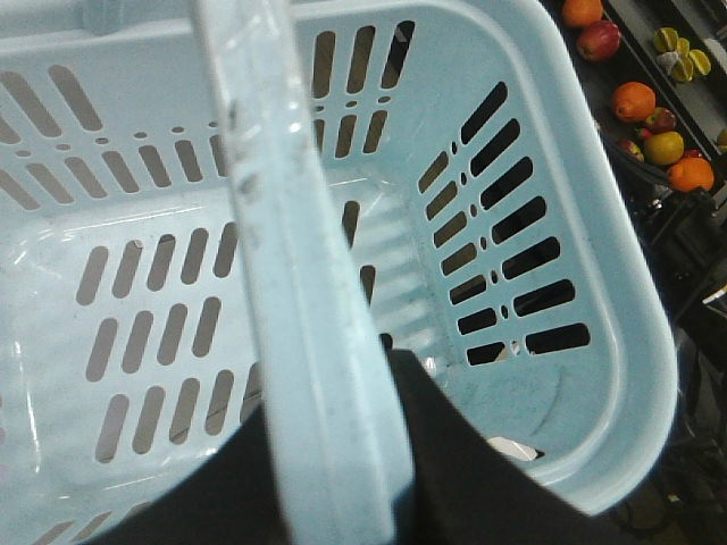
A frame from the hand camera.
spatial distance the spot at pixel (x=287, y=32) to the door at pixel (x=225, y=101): Not in frame.
basket in frame: Yes.
